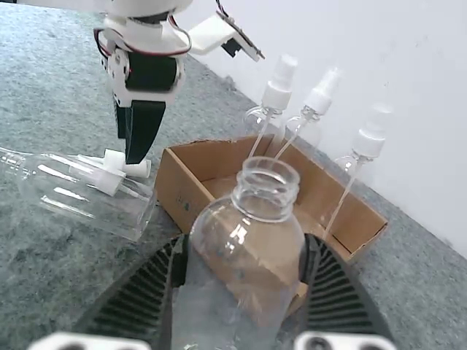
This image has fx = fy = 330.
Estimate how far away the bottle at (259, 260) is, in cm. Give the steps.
Real size ~ 4.2 cm
Edges: (189, 246), (298, 269)
Apparent size = sqrt((298 - 189)**2 + (269 - 246)**2) = 111 px
Distance = focal length * real size / apparent size = 330 * 4.2 / 111 = 12.5 cm
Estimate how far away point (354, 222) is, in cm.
32.7
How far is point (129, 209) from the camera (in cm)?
28.0
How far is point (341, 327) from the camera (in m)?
0.09
